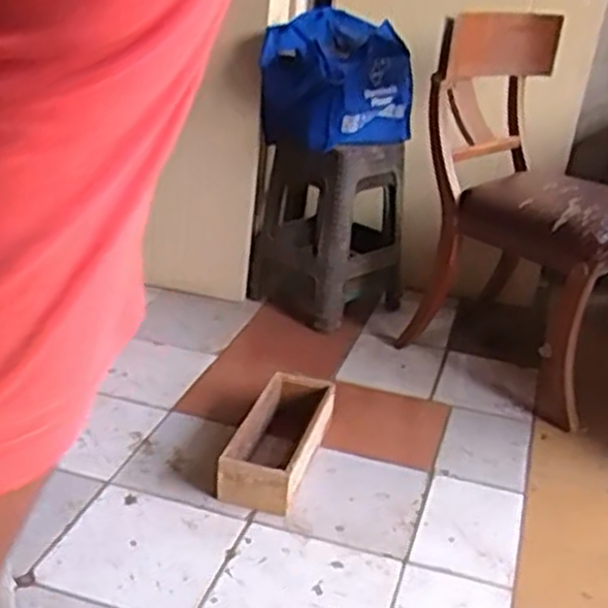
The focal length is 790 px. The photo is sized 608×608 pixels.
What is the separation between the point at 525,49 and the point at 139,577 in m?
1.715

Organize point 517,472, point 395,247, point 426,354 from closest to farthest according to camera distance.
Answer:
point 517,472 < point 426,354 < point 395,247

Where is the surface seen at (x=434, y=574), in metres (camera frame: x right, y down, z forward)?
(0.248, 0.511, 1.448)

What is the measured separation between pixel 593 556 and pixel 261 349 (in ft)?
3.668

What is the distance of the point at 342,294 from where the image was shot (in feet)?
7.838

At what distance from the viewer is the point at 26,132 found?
0.178 m

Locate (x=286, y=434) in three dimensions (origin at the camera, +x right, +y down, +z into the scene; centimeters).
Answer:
(-3.9, 29.6, 177.6)

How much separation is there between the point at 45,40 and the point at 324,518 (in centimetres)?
149.4

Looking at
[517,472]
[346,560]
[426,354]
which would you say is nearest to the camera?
[346,560]

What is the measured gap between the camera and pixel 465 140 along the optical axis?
7.191 feet

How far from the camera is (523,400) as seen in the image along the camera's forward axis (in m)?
2.175

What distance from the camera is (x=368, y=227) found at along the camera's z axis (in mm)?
2433

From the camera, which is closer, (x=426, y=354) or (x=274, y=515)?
(x=274, y=515)

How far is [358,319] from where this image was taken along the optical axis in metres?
2.531

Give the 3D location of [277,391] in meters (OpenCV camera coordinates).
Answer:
(-0.063, 0.209, 1.862)

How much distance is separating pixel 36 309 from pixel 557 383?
1.941 m

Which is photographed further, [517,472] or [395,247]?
[395,247]

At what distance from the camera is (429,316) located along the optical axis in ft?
7.740

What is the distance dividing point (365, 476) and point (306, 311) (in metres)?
0.770

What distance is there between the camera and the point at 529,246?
1.998 meters

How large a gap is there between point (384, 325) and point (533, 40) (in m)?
0.846

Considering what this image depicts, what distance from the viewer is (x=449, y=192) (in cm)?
212.3
